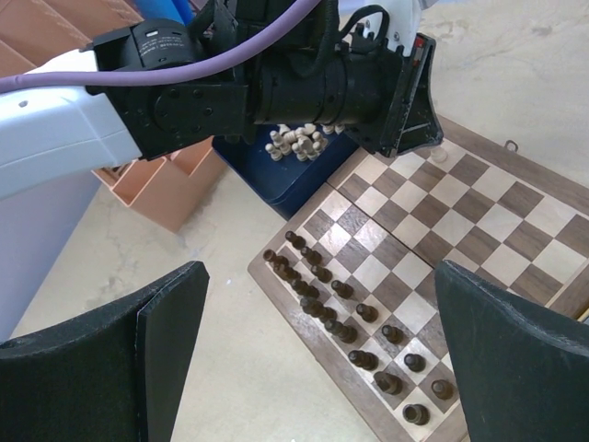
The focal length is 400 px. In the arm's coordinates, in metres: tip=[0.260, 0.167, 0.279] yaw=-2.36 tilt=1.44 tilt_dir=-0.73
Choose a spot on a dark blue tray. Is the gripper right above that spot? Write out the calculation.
Dark blue tray: at (269, 180)
Where the gripper would land: (455, 381)
Gap right in the picture ≈ -0.210 m
Gap up in the picture ≈ 0.284 m
Picture right, in the arm's axes = (cos(yaw), sin(yaw)) = (cos(-2.36), sin(-2.36)) = (-0.710, -0.704)
Picture up, in the arm's axes = (-sin(yaw), cos(yaw)) = (0.704, -0.710)
Move = gap right × picture right + gap up × picture up = -0.210 × (-0.710, -0.704) + 0.284 × (0.704, -0.710) = (0.349, -0.054) m
Goal = tip + move = (0.260, 0.167) + (0.349, -0.054) = (0.609, 0.113) m
Length of the move = √(0.349² + (-0.054)²) = 0.353 m
Lined up (within 0.02 m)? 0.353 ≥ 0.02, so no
